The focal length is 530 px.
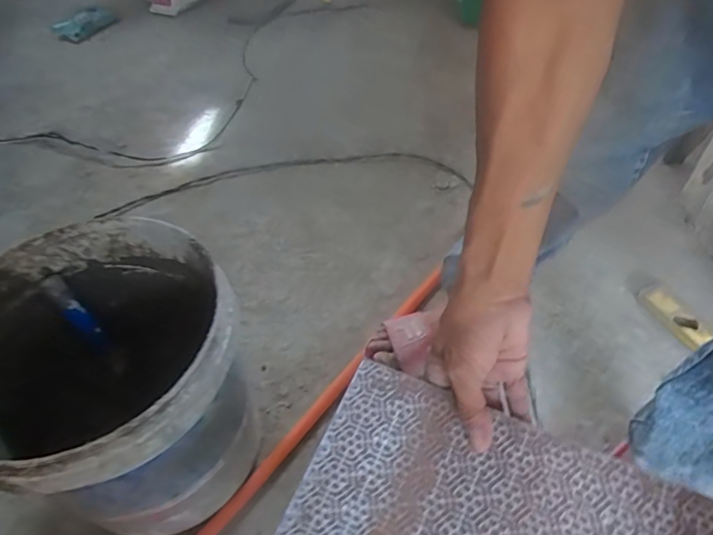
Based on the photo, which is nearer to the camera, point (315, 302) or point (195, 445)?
point (195, 445)

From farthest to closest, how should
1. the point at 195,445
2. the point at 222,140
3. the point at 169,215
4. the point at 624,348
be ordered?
1. the point at 222,140
2. the point at 169,215
3. the point at 624,348
4. the point at 195,445

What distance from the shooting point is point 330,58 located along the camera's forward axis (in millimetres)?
1644

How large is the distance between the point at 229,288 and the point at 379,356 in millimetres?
306

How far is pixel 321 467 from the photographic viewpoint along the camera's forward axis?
40.3 cm

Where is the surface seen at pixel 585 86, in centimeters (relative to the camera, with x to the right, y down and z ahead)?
(13.7, -10.8, 31.2)

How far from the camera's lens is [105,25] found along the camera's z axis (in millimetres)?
1682

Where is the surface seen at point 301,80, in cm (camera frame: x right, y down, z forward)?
(-15.9, -54.7, 156.4)

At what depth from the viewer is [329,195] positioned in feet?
3.763

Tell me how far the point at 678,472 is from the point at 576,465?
0.296 m

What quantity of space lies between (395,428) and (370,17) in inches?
65.71

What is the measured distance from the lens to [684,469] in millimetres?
572

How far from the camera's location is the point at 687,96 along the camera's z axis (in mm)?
506

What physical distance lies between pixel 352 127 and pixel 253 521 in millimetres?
1174

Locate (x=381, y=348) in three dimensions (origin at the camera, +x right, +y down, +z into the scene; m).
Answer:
(0.040, 0.125, 0.822)

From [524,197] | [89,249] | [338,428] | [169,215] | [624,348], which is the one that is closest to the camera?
[524,197]

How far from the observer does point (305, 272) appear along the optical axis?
1.016 m

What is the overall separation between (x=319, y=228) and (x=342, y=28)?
36.55 inches

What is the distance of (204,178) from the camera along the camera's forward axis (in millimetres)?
1214

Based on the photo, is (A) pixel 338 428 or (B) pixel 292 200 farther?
(B) pixel 292 200

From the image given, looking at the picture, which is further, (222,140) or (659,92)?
(222,140)

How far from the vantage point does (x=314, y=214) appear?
3.645ft

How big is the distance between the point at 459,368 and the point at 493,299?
0.182 feet
